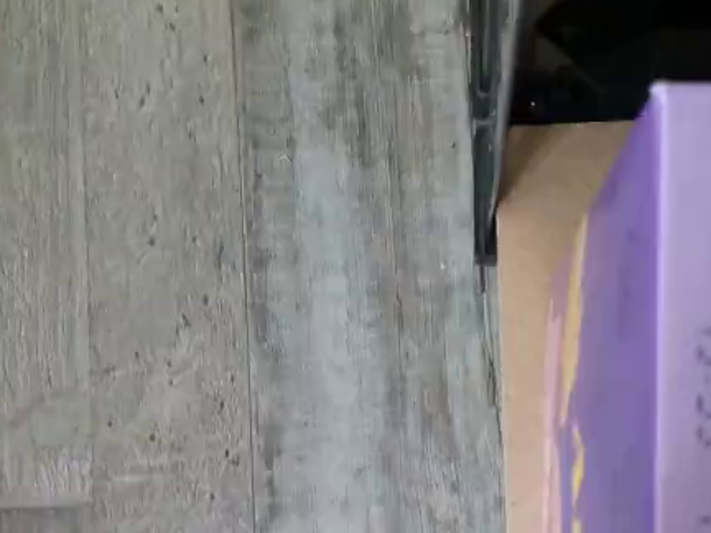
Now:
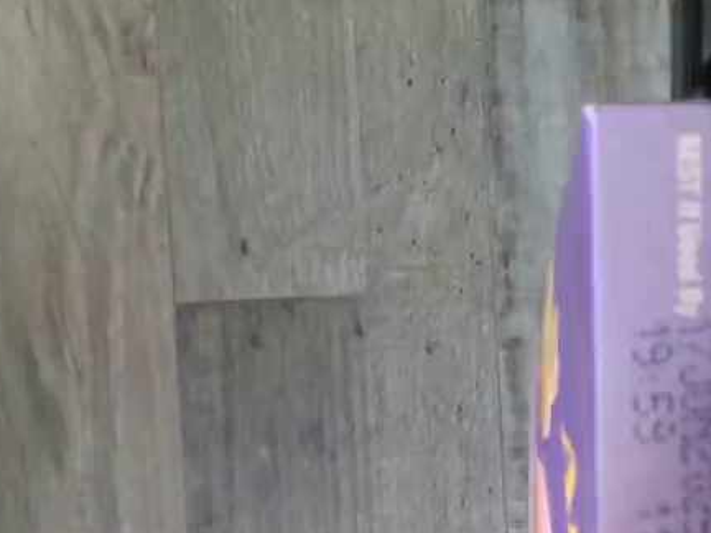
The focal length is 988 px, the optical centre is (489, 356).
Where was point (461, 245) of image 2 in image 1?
[213, 440]
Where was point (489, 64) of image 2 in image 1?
[251, 219]
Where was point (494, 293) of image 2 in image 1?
[253, 500]
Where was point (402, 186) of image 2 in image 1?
[140, 368]
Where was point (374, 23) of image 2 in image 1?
[109, 171]
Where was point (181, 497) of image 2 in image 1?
out of view
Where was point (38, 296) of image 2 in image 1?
out of view
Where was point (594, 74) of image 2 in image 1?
[382, 231]
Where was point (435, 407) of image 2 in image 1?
out of view
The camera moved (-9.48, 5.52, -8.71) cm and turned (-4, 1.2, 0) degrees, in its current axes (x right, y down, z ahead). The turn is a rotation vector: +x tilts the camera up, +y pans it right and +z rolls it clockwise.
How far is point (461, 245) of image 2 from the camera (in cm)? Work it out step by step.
In image 1: (213, 440)
Lens distortion: small
Corrected for the turn = (213, 440) rotated by (4, -1.2, 0) degrees = (192, 371)
Shift in x = 192 - 461 = -269 px
Pixels from centre = 192 - 489 = -297 px
Depth = (focal length * move right - pixels from centre * move ahead) / shift = (988 * (-9.48) - (-297) * (-8.71)) / (-269) = (-9366.24 - 2586.87) / (-269) = -11953.11 / (-269) = 44.4 cm
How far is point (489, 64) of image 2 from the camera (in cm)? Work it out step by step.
In image 1: (251, 219)
Lens distortion: small
Corrected for the turn = (251, 219) rotated by (4, -1.2, 0) degrees = (226, 147)
Shift in x = 226 - 489 = -263 px
Pixels from centre = 226 - 489 = -263 px
Depth = (focal length * move right - pixels from centre * move ahead) / shift = (988 * (-9.48) - (-263) * (-8.71)) / (-263) = (-9366.24 - 2290.73) / (-263) = -11656.97 / (-263) = 44.3 cm
